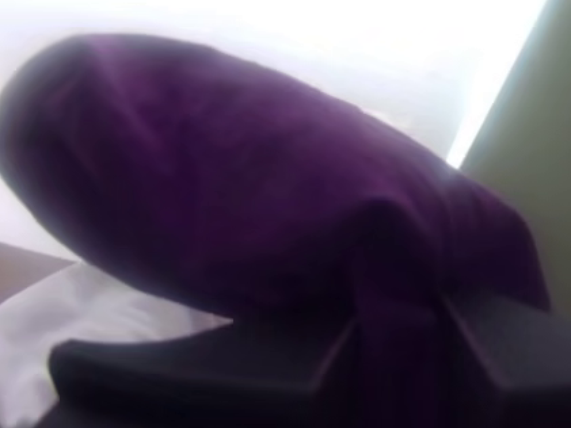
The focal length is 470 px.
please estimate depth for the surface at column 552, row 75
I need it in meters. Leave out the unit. 0.495
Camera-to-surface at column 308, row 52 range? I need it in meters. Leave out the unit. 0.549
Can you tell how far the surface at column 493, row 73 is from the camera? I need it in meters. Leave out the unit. 0.548
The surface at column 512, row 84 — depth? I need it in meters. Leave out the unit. 0.541
